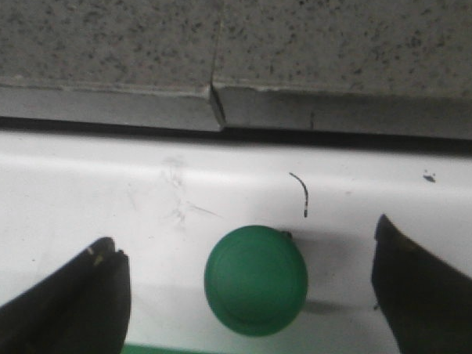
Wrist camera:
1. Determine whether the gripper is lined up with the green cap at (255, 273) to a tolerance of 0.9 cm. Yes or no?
No
